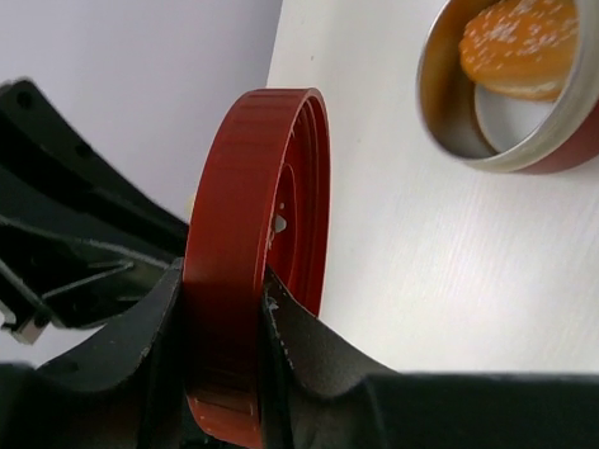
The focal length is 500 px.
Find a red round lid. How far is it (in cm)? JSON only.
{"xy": [262, 206], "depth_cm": 11.6}
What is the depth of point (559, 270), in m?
0.272
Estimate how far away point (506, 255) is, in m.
0.305
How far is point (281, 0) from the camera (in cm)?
74.8
